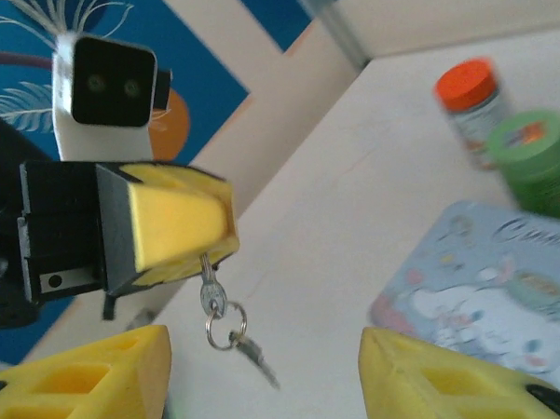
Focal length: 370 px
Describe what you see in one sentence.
Another gripper with yellow fingers and a camera mounted on it holds a small ring of keys above a pale surface, with a cartoon-printed mat and two lidded containers off to the right.
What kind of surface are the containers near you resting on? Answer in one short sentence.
They are on a plain, whitish tabletop.
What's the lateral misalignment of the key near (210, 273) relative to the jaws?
Measured sideways from the fingers, the position of the key near (210, 273) is 0.023 metres left.
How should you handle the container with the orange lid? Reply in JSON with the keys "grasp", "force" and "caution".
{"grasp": "around the sides of the body, below the lid", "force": "gentle but firm", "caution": "keep it upright and avoid twisting the lid"}
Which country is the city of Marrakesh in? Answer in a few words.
Morocco
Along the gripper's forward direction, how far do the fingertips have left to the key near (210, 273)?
Along where the gripper points, the separation between its tips and the key near (210, 273) is 0.055 metres.
